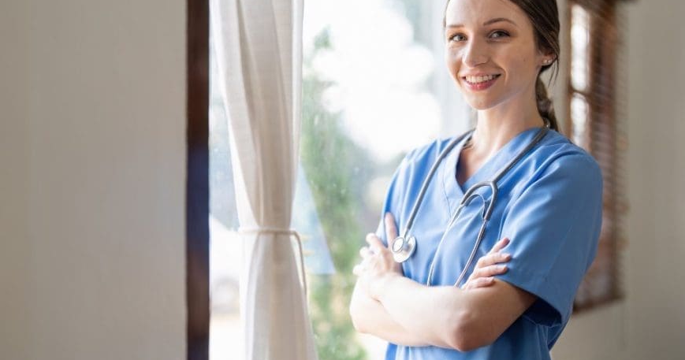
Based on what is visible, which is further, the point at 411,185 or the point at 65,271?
the point at 411,185

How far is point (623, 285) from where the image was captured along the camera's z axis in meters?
3.91

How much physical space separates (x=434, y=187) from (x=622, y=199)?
2710 mm

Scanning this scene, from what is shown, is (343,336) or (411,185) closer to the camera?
(411,185)

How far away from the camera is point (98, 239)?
110 centimetres

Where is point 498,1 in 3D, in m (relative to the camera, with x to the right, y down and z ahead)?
(0.23, -0.27, 1.26)

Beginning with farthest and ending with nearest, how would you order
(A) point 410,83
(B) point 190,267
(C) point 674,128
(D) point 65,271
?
1. (C) point 674,128
2. (A) point 410,83
3. (B) point 190,267
4. (D) point 65,271

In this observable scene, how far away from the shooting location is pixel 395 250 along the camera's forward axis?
135cm

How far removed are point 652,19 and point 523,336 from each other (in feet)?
10.7

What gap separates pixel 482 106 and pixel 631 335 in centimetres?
304

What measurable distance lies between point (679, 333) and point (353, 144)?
8.58 ft

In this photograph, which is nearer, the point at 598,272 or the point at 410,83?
the point at 410,83

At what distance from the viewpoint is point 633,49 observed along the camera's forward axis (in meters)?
4.05

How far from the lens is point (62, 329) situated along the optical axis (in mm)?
1046

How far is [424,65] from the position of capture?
2358mm

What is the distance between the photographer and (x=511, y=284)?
3.78ft

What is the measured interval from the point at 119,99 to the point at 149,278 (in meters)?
0.26

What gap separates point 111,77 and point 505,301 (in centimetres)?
62

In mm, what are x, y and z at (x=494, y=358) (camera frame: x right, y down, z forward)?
(218, 256, 1202)

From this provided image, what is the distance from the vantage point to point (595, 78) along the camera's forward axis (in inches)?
136

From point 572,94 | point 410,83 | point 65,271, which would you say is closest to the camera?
point 65,271

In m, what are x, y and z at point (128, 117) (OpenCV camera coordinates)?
(-0.30, -0.09, 1.15)

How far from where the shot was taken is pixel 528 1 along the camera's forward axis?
4.13ft
